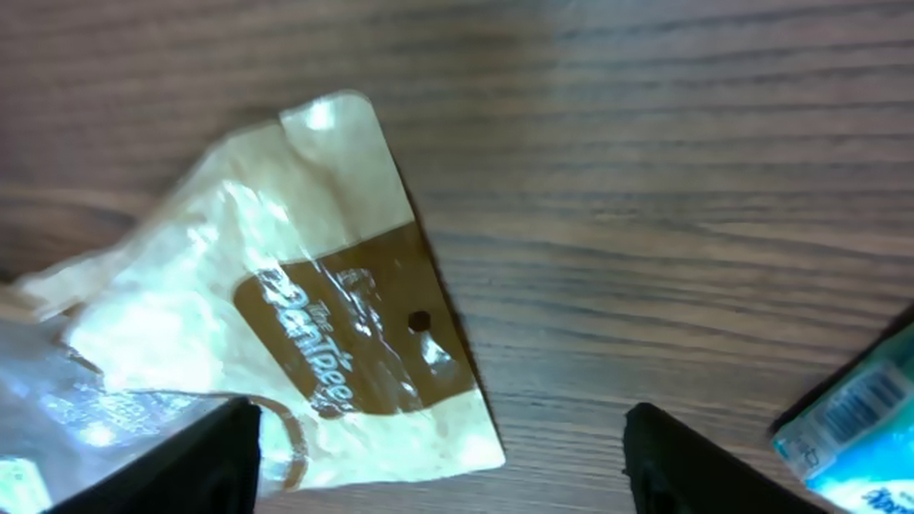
[request] Were the teal foil packet at pixel column 846, row 443 and the tan PanTree pouch swapped, would the camera then see the tan PanTree pouch to the right or left of the teal foil packet at pixel column 846, row 443?
[reply] right
[request] If this photo were flipped horizontally, left to right, would the teal foil packet at pixel column 846, row 443 be on the left or right side of the tan PanTree pouch?
[reply] left
